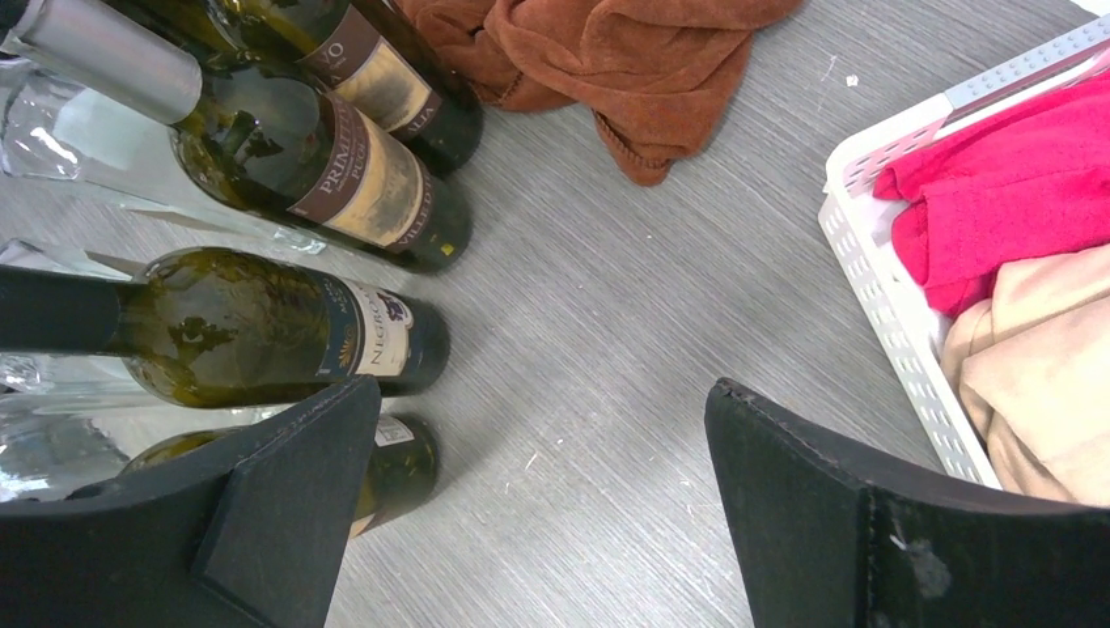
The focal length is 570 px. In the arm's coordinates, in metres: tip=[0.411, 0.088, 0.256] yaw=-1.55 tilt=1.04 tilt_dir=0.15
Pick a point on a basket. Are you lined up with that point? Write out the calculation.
Basket: pixel (1070, 59)
Going straight down, the gripper lands at: (621, 398)
Offset right in the picture ≈ 0.223 m
Offset up in the picture ≈ 0.154 m
Picture right, in the arm's axes = (cos(yaw), sin(yaw)) = (cos(-1.55), sin(-1.55)) = (0.021, -1.000)
Picture up, in the arm's axes = (-sin(yaw), cos(yaw)) = (1.000, 0.021)
Move = offset right × picture right + offset up × picture up = 0.223 × (0.021, -1.000) + 0.154 × (1.000, 0.021) = (0.159, -0.220) m
Goal = tip + move = (0.411, 0.088) + (0.159, -0.220) = (0.570, -0.132) m
Length of the move = √(0.159² + (-0.220)²) = 0.271 m
Lined up (within 0.02 m)? 0.271 ≥ 0.02, so no
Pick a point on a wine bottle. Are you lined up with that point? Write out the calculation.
Wine bottle: pixel (402, 470)
Going straight down, the gripper lands at: (621, 398)
Offset right in the picture ≈ -0.133 m
Offset up in the picture ≈ -0.044 m
Picture right, in the arm's axes = (cos(yaw), sin(yaw)) = (cos(-1.55), sin(-1.55)) = (0.021, -1.000)
Picture up, in the arm's axes = (-sin(yaw), cos(yaw)) = (1.000, 0.021)
Move = offset right × picture right + offset up × picture up = -0.133 × (0.021, -1.000) + (-0.044) × (1.000, 0.021) = (-0.047, 0.132) m
Goal = tip + move = (0.411, 0.088) + (-0.047, 0.132) = (0.364, 0.220) m
Length of the move = √((-0.047)² + 0.132²) = 0.140 m
Lined up (within 0.02 m)? 0.140 ≥ 0.02, so no
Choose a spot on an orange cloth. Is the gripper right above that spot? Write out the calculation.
Orange cloth: pixel (642, 58)
Going straight down, the gripper lands at: (621, 398)
Offset right in the picture ≈ 0.024 m
Offset up in the picture ≈ 0.221 m
Picture right, in the arm's axes = (cos(yaw), sin(yaw)) = (cos(-1.55), sin(-1.55)) = (0.021, -1.000)
Picture up, in the arm's axes = (-sin(yaw), cos(yaw)) = (1.000, 0.021)
Move = offset right × picture right + offset up × picture up = 0.024 × (0.021, -1.000) + 0.221 × (1.000, 0.021) = (0.222, -0.019) m
Goal = tip + move = (0.411, 0.088) + (0.222, -0.019) = (0.633, 0.069) m
Length of the move = √(0.222² + (-0.019)²) = 0.223 m
Lined up (within 0.02 m)? 0.223 ≥ 0.02, so no
